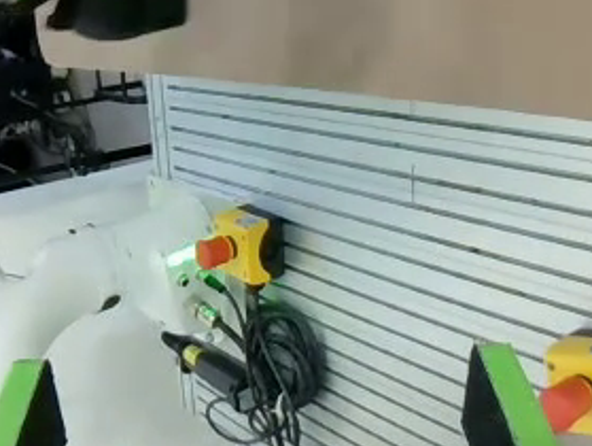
Work out how far pixel (342, 410) is from the camera's viewpoint.
=> 95.1 centimetres
What's the depth of pixel (225, 413) in this frame?
=> 115.4 centimetres
What is the range offset of pixel (119, 410) behind pixel (71, 39)?
=> 28.4 centimetres
How far into the scene is pixel (238, 219), counting from the camera?
=> 94.9 centimetres
200 centimetres: is pixel (416, 444) farther than that from the camera? Write 1 for yes and 0 for no.
=> 0
Depth estimate for pixel (455, 277), please.
=> 75.6 centimetres
